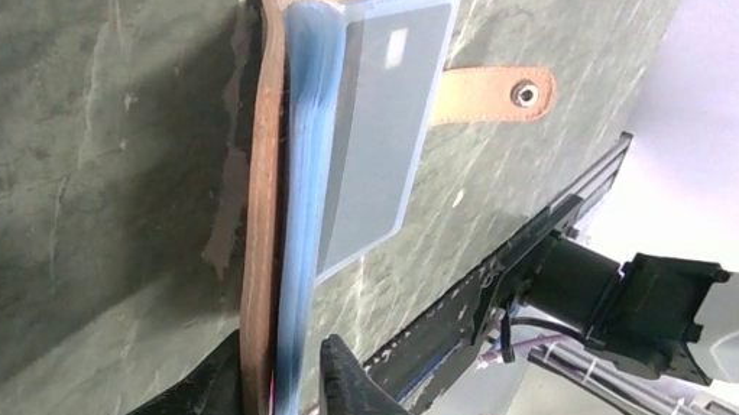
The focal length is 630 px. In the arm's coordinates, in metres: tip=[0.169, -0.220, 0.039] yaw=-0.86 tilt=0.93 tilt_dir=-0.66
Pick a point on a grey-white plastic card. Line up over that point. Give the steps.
Grey-white plastic card: pixel (401, 20)
Where the gripper would land: (179, 276)
Gap right in the image ~ 0.081 m
Gap up in the image ~ 0.048 m
Image right, in the arm's axes = (cos(yaw), sin(yaw)) = (cos(-0.86), sin(-0.86)) = (0.652, -0.758)
Image up, in the arm's axes = (-sin(yaw), cos(yaw)) = (0.758, 0.652)
Move = gap right * image right + gap up * image up = 0.081 * (0.652, -0.758) + 0.048 * (0.758, 0.652) = (0.089, -0.030) m
New position = tip + move = (0.169, -0.220) + (0.089, -0.030) = (0.258, -0.250) m
Length of the move = sqrt(0.089**2 + (-0.030)**2) = 0.094 m
Lined up before the move (within 0.02 m)? 0.094 >= 0.02, so no
